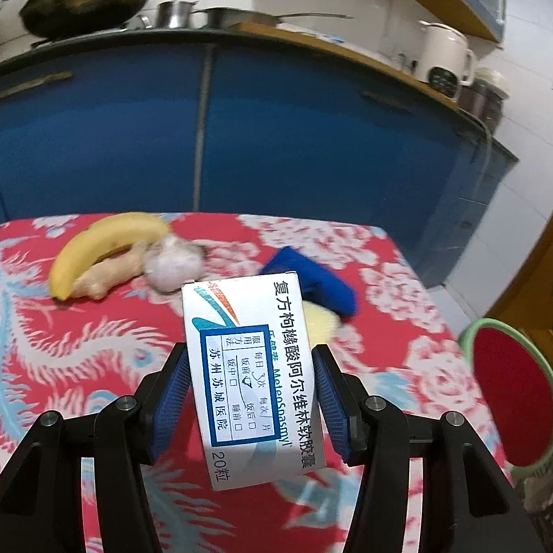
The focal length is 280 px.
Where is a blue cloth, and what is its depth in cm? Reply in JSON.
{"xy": [321, 287], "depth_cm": 21.1}
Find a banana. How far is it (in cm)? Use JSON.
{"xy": [114, 233], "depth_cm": 25.0}
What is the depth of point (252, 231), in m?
0.328
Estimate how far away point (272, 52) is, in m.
0.335
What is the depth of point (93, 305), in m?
0.215
